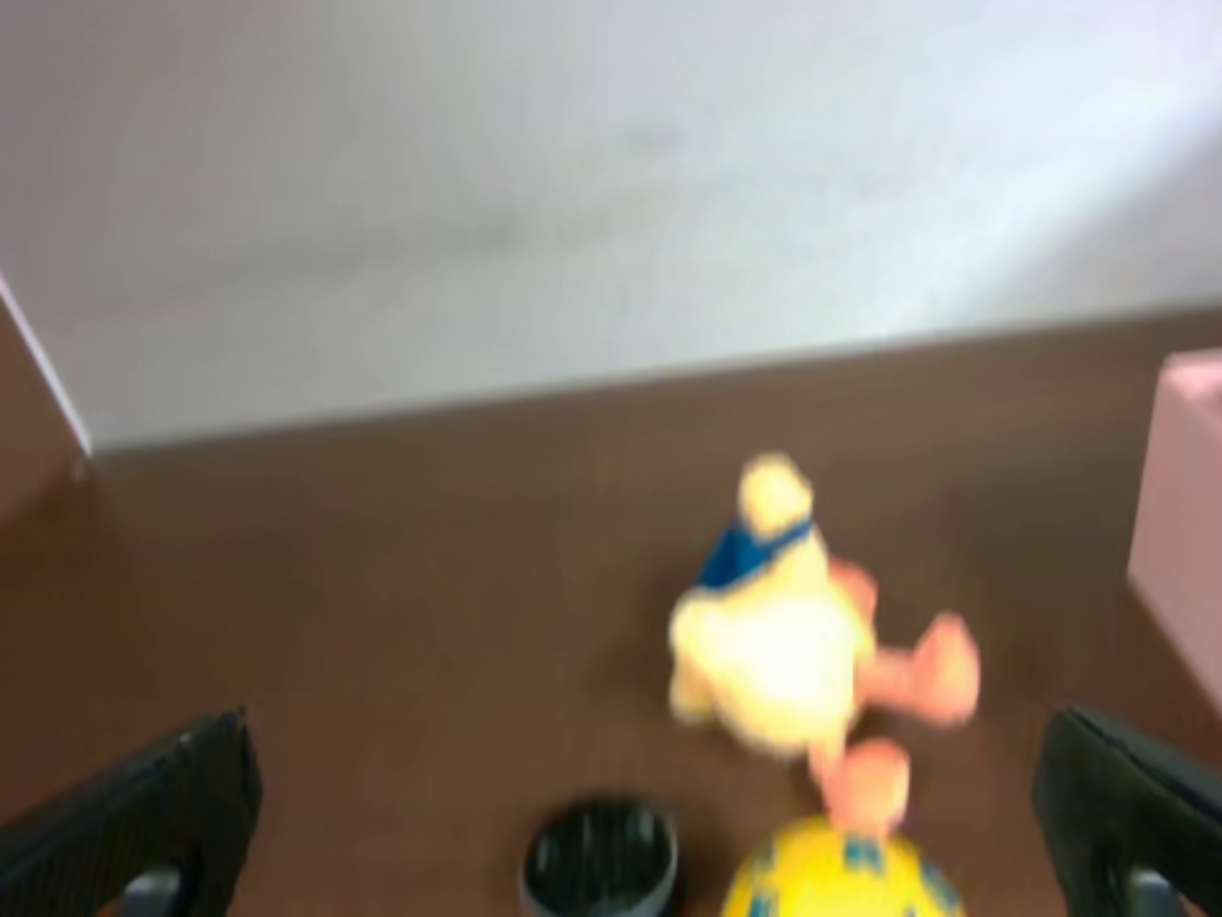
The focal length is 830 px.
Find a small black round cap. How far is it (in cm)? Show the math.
Pixel: (602, 857)
Edges: (525, 857), (675, 857)
Size in the image = 675 − 525 = 150 px
Actual size ≈ 5.0 cm
Distance from the camera = focal length × actual size / size in the image = 830 × 5.0 / 150 = 27.7 cm
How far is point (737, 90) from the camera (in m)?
0.54
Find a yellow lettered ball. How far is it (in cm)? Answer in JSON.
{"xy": [821, 874], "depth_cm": 22.2}
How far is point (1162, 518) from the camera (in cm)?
33.3
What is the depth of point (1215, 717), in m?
0.30
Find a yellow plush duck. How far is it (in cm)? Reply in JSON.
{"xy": [782, 666], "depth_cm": 29.2}
